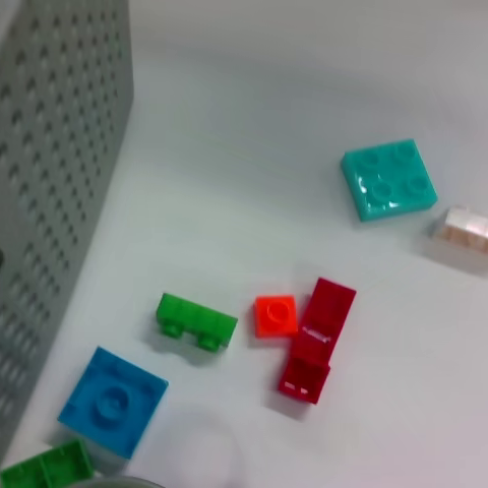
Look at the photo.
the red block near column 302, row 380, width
Just about 1.5 centimetres.
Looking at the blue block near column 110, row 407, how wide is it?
3.1 centimetres wide.
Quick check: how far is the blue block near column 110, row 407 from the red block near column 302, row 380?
Just about 7.5 centimetres.
